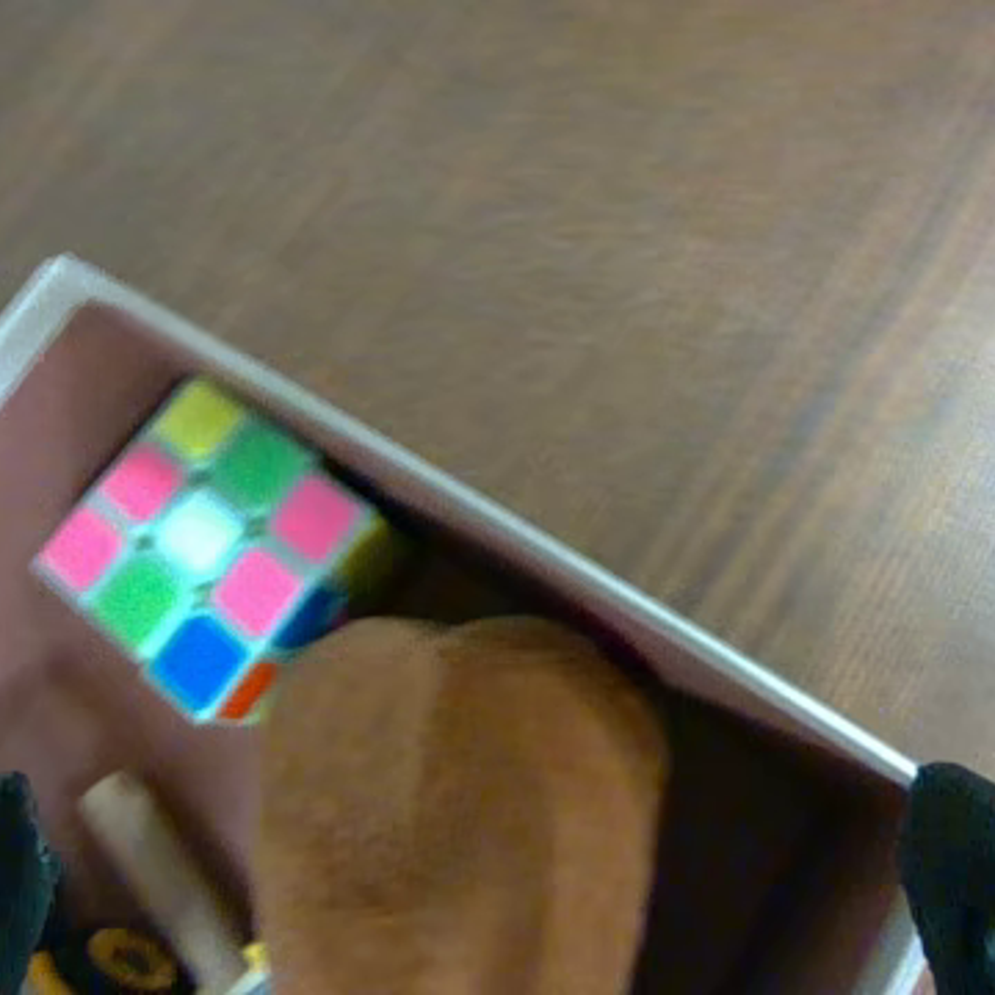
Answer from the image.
Input: Is it wrong to say the brown plush located at (465,742) isn't to the right of the cube located at (219,551)?
Output: yes
Input: In a photo editor, should I drag the cube located at (219,551) right or left to bring it horizontally closer to the brown plush located at (465,742)?
Output: right
Input: To drag a selection box from the center of the cube located at (219,551) to the center of the brown plush located at (465,742) in top-origin pixel coordinates, would the y displacement be positive or negative?
Output: positive
